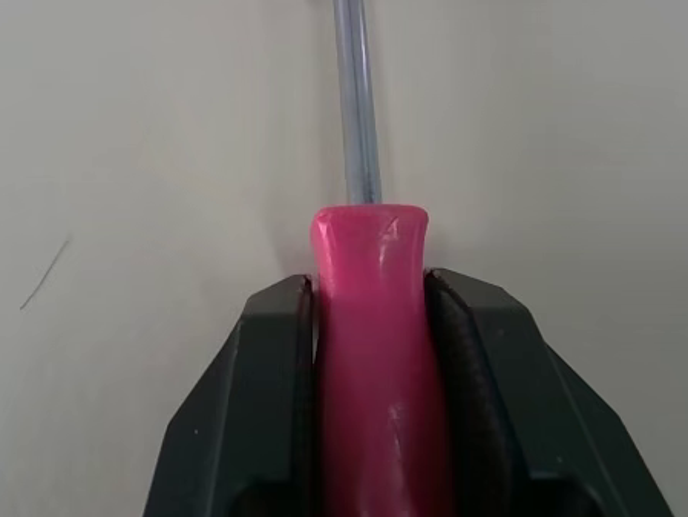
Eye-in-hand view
Query: If you measured straight from point (446, 493) to point (212, 393) with a ruler, what would you get (cm)?
Result: Just about 3.2 centimetres.
Query: Where along the depth axis is point (45, 428), counting from the camera (cm)?
Result: Estimated at 9.3 centimetres.
Query: Compute the depth of point (396, 333) in camera coordinates. Give it in cm.
Result: About 8.4 centimetres from the camera.
Query: What's the additional depth of point (377, 37) compared with point (503, 375) (cm)?
Result: Approximately 5.2 centimetres.
Query: Can you estimate how far point (123, 453) is from point (396, 333) (cm)?
Result: Just about 4.5 centimetres.
